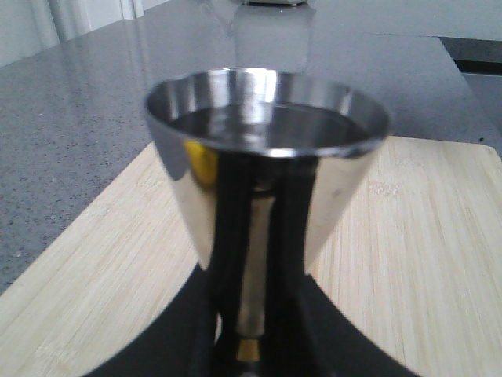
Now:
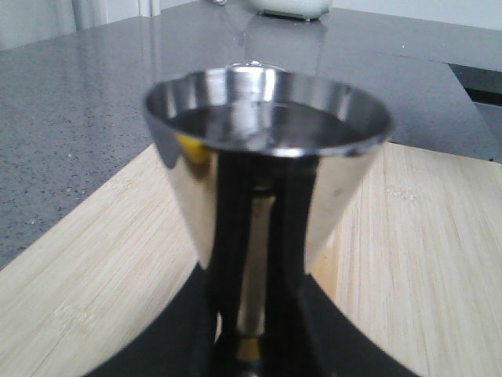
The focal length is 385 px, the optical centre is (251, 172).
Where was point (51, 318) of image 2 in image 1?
[32, 358]
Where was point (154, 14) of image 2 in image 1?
[138, 16]
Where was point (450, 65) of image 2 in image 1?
[441, 39]
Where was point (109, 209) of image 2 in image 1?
[89, 236]
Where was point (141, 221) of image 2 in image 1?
[121, 247]
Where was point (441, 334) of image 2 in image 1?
[420, 340]
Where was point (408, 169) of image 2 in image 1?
[391, 161]
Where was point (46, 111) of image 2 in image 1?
[30, 134]
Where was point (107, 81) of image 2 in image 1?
[90, 94]
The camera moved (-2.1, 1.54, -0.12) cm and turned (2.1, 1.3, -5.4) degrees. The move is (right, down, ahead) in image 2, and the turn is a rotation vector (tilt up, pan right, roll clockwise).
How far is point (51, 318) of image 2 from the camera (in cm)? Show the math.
In image 1: (32, 358)
Lens distortion: small
Without the rotation = (32, 358) rotated by (-2.1, -1.3, 5.4) degrees = (-2, 356)
Shift in x = -2 - 51 = -53 px
Pixels from centre = -2 - 251 = -253 px
Depth = (focal length * move right - pixels from centre * move ahead) / shift = (385 * (-2.1) - (-253) * (-0.12)) / (-53) = (-808.5 - 30.36) / (-53) = -838.86 / (-53) = 15.8 cm
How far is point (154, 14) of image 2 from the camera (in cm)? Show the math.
In image 1: (138, 16)
Lens distortion: small
Without the rotation = (138, 16) rotated by (-2.1, -1.3, 5.4) degrees = (145, 21)
Shift in x = 145 - 154 = -9 px, too small to triangulate
Estimated depth ~ 84.9 cm
